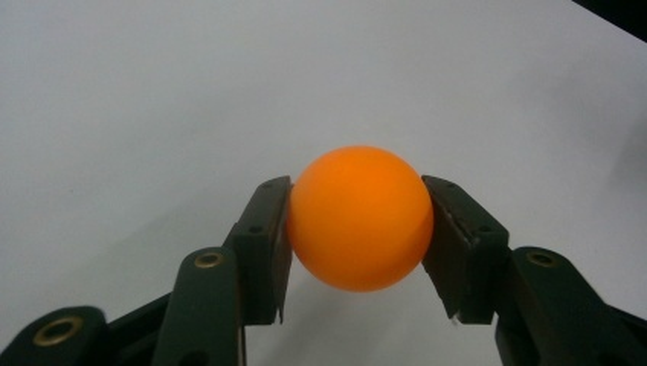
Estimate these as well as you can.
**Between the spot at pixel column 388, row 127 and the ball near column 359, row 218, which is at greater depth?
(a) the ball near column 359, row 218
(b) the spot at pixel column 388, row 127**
b

